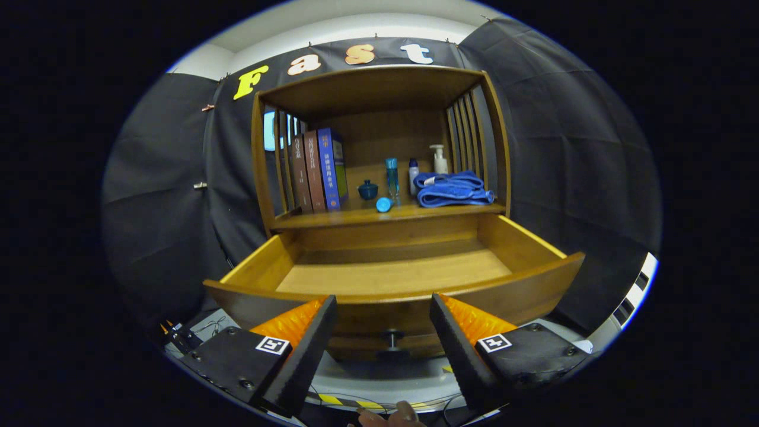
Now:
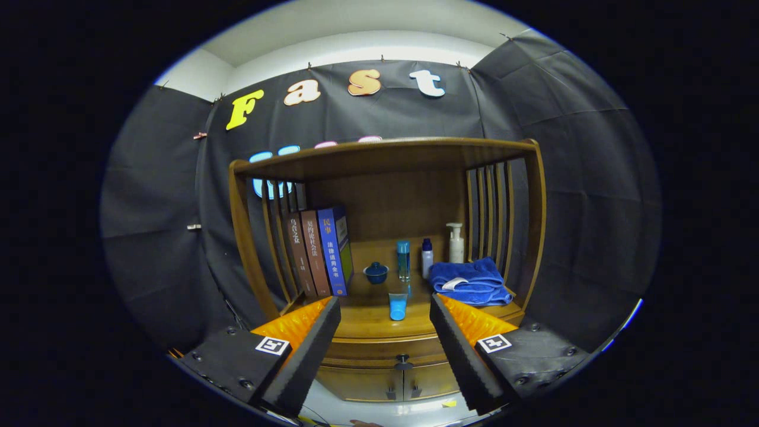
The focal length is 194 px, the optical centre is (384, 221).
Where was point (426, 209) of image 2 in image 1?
[412, 136]
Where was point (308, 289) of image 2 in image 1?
[304, 203]
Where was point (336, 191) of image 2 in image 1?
[334, 125]
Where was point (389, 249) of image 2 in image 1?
[381, 171]
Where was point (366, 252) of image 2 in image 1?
[359, 175]
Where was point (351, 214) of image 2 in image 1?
[347, 144]
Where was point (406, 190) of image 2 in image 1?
[394, 122]
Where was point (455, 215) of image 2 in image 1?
[439, 142]
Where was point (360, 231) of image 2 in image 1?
[355, 158]
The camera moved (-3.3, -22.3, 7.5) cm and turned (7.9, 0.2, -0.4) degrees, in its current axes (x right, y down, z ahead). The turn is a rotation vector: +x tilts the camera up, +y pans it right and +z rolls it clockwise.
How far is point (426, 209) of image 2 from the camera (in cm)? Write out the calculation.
Match in image 1: (412, 136)
Lens distortion: too large to triangulate
Estimated depth: about 63.4 cm
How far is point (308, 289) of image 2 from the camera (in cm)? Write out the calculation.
Match in image 1: (304, 203)
Lens distortion: too large to triangulate
Estimated depth: about 53.3 cm
